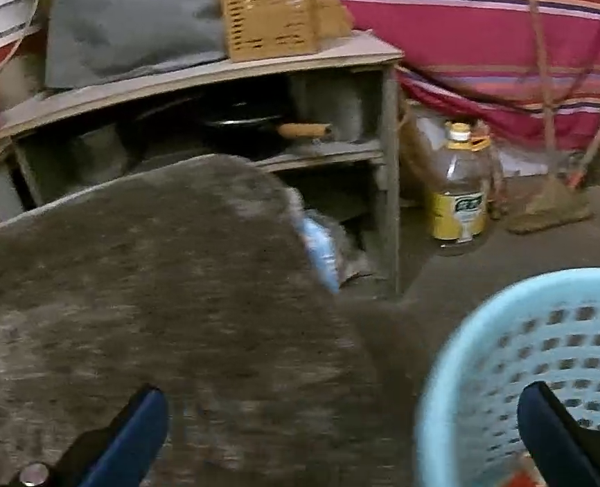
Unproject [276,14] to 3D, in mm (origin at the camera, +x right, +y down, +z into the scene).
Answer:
(-49, -394, 660)

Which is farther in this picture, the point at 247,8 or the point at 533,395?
the point at 247,8

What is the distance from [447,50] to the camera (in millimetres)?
1038

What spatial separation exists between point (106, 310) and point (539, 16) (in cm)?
129.7

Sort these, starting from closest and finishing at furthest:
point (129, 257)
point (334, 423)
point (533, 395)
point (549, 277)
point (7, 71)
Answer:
point (533, 395), point (334, 423), point (549, 277), point (129, 257), point (7, 71)

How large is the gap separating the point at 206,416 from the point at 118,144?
0.80 m

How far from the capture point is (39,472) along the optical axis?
0.07 meters

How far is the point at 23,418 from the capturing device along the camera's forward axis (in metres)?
0.20

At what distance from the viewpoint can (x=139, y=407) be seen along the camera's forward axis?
94mm

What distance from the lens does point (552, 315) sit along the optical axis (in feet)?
0.78

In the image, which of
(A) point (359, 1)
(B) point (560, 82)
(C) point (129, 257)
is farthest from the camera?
(B) point (560, 82)

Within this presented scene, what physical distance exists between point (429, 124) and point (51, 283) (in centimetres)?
110.5

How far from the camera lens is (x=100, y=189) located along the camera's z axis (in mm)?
435

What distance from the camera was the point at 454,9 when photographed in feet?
3.19

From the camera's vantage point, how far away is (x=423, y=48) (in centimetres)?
103.6

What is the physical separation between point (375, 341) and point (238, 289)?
67.9 cm

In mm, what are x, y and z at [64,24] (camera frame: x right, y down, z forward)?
(-542, -493, 763)

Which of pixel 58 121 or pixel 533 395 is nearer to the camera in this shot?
pixel 533 395

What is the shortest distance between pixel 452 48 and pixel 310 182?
54.9cm

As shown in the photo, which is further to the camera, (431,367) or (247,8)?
(431,367)

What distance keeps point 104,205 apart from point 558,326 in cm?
41.8

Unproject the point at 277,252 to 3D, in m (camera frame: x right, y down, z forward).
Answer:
(-0.016, 0.006, 0.309)

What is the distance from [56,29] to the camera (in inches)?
30.43
